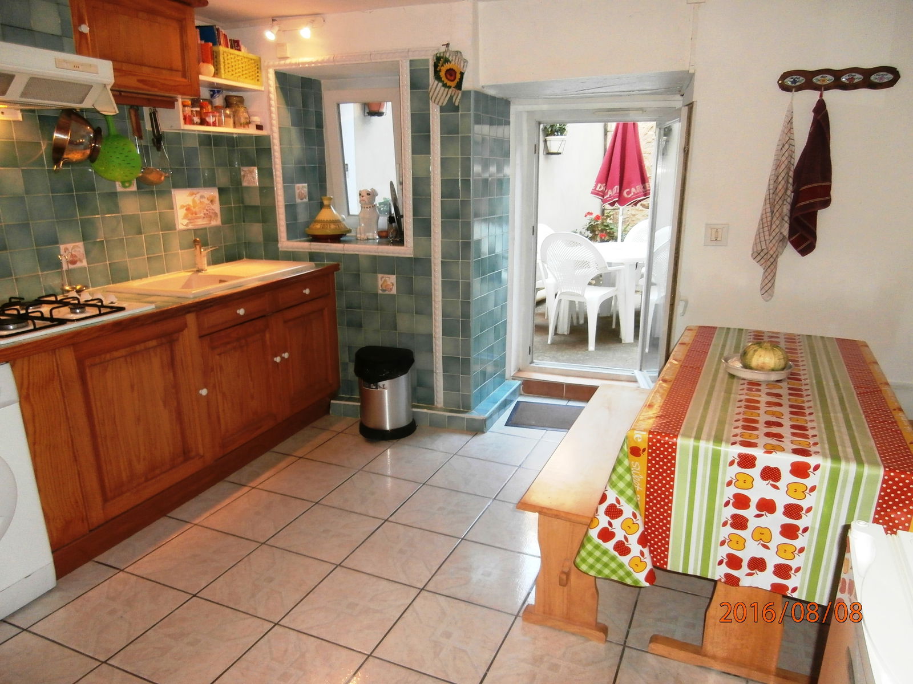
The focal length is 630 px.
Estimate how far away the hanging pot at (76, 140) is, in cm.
247.1
